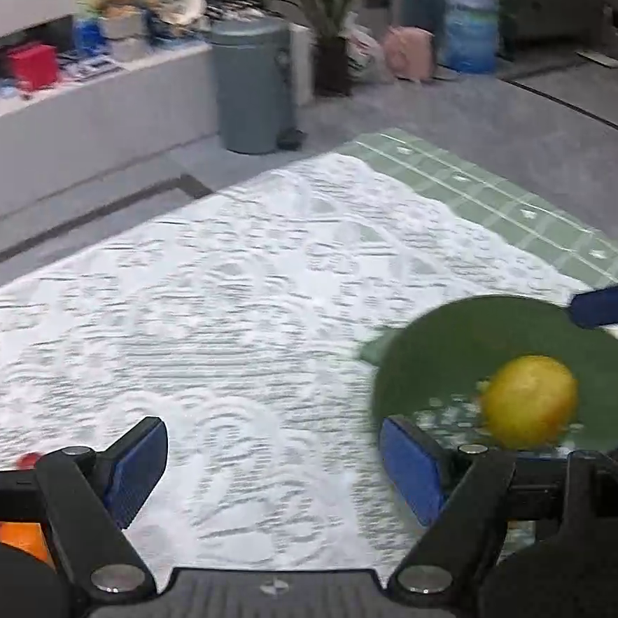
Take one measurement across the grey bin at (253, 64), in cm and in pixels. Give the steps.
Real span ≈ 23.1 cm
Edges: (216, 89), (293, 84)
Apparent span = √((293 - 216)² + (89 - 84)²) = 77 px
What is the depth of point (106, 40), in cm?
150.6
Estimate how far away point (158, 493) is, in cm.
33.1
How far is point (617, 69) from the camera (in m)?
2.430
